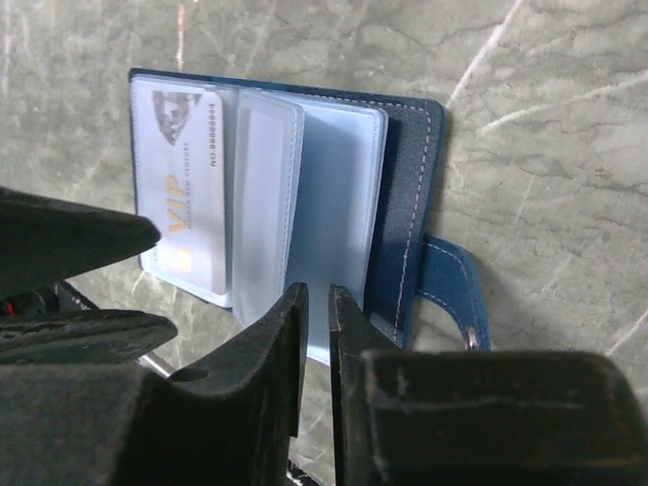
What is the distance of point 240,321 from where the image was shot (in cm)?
20.0

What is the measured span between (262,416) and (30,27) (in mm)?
303

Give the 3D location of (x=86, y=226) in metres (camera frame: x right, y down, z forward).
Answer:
(-0.074, -0.005, 0.137)

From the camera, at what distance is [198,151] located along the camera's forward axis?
0.185m

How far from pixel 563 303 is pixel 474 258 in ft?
0.090

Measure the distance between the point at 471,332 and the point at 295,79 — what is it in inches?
4.19

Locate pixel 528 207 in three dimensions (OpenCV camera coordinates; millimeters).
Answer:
(57, -10, 121)

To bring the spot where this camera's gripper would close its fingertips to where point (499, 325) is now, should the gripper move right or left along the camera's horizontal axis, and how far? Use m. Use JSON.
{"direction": "right", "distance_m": 0.056}

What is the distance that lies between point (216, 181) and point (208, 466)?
5.62 inches

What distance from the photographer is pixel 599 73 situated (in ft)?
0.343

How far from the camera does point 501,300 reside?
0.132m

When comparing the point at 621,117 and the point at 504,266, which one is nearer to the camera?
the point at 621,117

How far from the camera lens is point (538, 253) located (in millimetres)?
123

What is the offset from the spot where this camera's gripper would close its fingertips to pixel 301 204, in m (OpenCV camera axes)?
(-0.007, -0.032, 0.009)

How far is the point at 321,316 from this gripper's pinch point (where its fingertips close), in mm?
21

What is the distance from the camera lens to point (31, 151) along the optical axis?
1.010ft

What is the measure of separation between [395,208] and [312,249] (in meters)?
0.035

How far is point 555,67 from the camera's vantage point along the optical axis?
110 millimetres

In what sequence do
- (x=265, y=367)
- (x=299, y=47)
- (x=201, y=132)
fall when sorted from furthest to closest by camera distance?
(x=201, y=132) > (x=299, y=47) > (x=265, y=367)

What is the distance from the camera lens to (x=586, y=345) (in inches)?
4.73

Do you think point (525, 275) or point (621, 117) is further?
point (525, 275)

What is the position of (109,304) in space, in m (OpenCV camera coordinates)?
(-0.140, 0.040, 0.290)

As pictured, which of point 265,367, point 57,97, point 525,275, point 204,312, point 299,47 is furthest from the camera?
point 57,97

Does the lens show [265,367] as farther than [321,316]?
No

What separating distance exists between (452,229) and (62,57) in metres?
0.248

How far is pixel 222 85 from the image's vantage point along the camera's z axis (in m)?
0.174

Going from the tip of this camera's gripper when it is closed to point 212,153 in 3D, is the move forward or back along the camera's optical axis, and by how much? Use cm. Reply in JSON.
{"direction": "forward", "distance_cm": 3.1}
